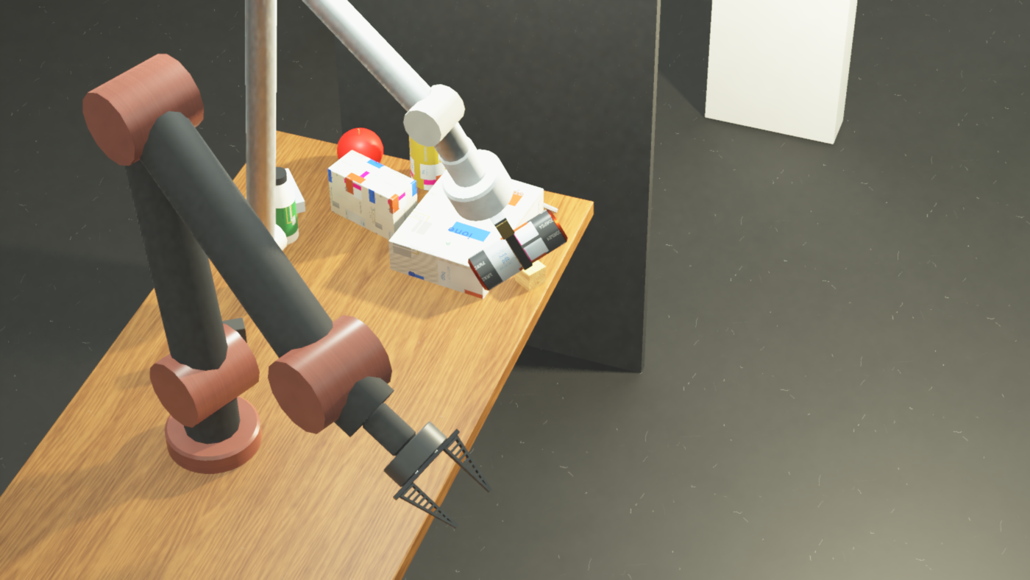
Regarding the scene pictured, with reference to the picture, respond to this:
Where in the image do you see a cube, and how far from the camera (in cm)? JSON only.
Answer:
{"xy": [532, 276], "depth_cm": 318.6}

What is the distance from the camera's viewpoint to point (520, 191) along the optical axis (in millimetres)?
3289

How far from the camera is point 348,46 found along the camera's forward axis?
2675 millimetres

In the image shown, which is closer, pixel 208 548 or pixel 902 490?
pixel 208 548

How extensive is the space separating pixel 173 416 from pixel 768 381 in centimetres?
143.4

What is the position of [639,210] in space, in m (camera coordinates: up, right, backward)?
(0.140, 0.221, -3.728)

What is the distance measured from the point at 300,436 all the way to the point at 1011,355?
1.63 meters

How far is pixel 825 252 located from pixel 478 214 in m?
1.65

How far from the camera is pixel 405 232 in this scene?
10.555 ft

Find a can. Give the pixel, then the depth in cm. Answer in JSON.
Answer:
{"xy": [503, 258], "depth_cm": 284.7}

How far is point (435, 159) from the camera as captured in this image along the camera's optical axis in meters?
3.33

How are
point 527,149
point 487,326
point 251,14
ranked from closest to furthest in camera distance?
point 251,14 < point 487,326 < point 527,149

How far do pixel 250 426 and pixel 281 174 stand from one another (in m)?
0.46

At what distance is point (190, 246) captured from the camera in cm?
271.7

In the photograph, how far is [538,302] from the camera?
10.442 feet

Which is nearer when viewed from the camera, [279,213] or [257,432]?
[257,432]

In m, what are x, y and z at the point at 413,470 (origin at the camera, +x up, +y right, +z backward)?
(-0.214, -0.121, -2.498)

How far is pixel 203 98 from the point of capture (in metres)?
4.64

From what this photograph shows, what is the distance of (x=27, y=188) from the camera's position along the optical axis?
4.42 metres
